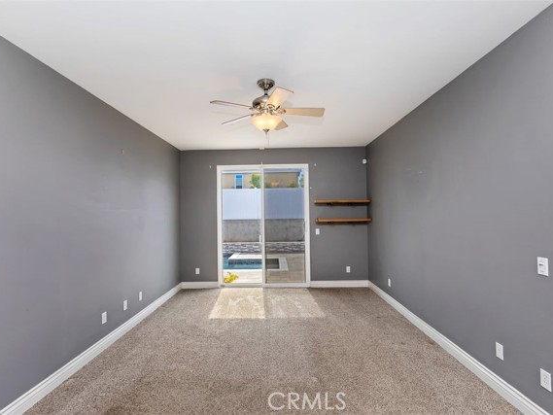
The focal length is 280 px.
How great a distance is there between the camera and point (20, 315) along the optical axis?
199 centimetres

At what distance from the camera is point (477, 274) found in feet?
7.97

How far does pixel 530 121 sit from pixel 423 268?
1949 millimetres

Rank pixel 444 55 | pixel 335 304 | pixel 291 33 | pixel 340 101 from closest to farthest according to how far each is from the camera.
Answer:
pixel 291 33 → pixel 444 55 → pixel 340 101 → pixel 335 304

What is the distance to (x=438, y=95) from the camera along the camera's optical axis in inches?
115

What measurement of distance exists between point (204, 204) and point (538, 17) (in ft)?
15.9

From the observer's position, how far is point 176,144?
490 cm

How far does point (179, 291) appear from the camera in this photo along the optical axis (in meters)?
5.10

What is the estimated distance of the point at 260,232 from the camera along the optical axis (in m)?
5.44

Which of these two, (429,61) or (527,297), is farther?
(429,61)

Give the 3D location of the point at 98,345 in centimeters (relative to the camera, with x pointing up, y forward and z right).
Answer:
(-143, 283, -185)

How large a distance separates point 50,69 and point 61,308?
6.70 feet

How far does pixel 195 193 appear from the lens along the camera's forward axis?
538 centimetres

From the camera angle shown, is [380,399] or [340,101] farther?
[340,101]

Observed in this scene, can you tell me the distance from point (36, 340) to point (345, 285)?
14.9 ft

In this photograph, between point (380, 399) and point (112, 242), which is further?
point (112, 242)

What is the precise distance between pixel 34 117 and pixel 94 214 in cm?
105

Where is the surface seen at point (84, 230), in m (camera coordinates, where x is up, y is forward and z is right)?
(-0.23, 2.68, -1.89)

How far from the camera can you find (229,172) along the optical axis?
5.47 meters

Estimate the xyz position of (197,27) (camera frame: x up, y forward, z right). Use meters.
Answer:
(1.20, 1.84, -0.53)

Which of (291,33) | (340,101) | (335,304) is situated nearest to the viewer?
(291,33)

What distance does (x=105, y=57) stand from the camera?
7.12 feet

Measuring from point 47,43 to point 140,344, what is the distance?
2916 millimetres
